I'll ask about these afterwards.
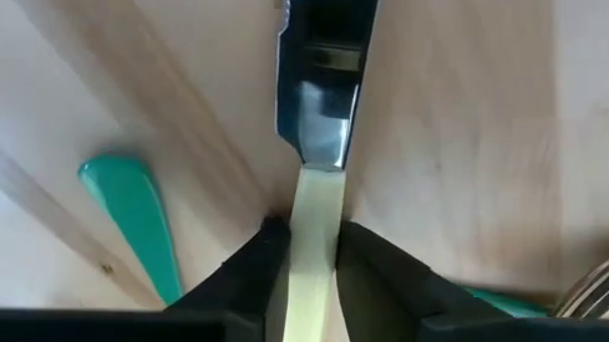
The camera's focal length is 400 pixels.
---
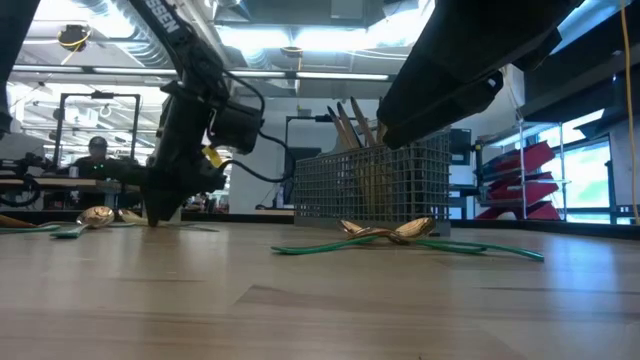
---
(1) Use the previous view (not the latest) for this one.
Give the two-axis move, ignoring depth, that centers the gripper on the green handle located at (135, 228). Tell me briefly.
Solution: Jog 1.7in left and 0.4in up.
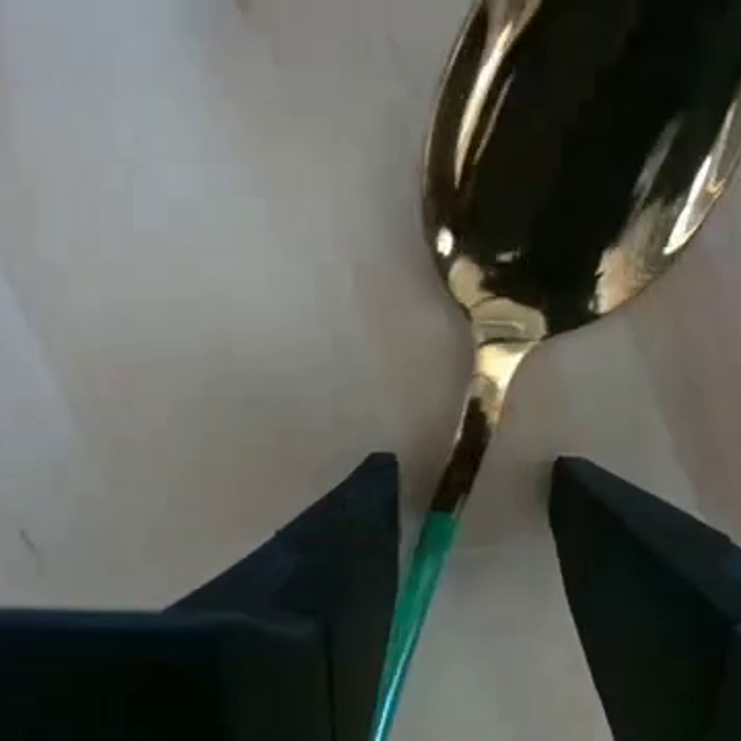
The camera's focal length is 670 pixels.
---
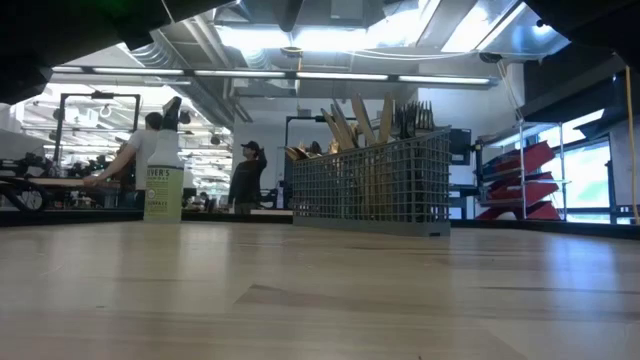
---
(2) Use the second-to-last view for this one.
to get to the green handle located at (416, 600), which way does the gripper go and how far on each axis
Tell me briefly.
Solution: The fingertips need to go 0.3in left, 0.6in down and 0.3in back.
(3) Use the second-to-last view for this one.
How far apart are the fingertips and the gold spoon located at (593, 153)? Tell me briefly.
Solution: About 2.2in from the gold spoon located at (593, 153).
